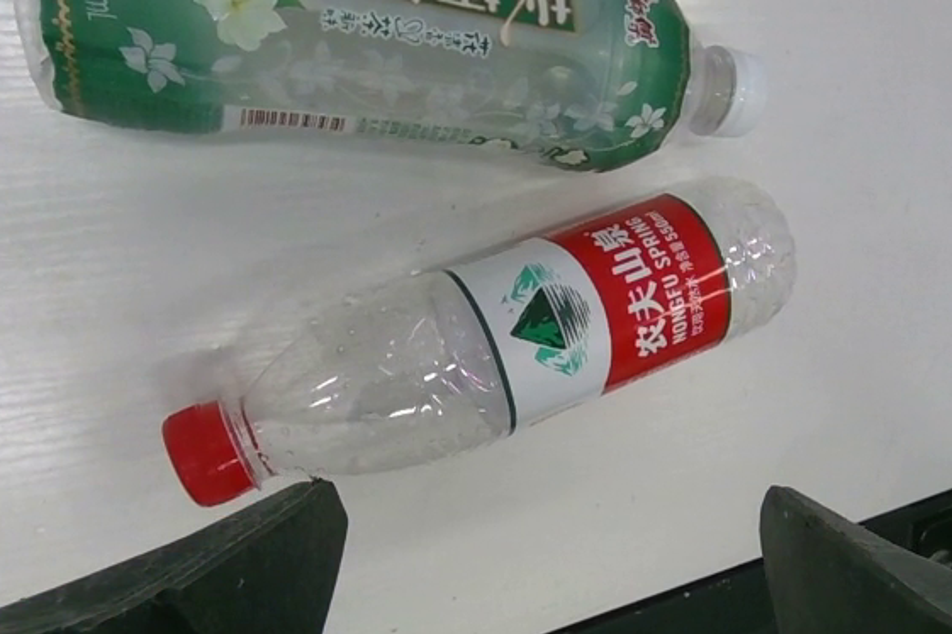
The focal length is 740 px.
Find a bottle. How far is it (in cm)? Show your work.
Location: (564, 80)
Edges: (38, 85), (766, 85)
Size in the image = 766 − 38 = 728 px
Actual size ≈ 21.8 cm
Distance from the camera = focal length × actual size / size in the image = 740 × 21.8 / 728 = 22.2 cm
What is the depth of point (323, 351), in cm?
23.4
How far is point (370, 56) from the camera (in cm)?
19.0
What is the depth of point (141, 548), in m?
0.263
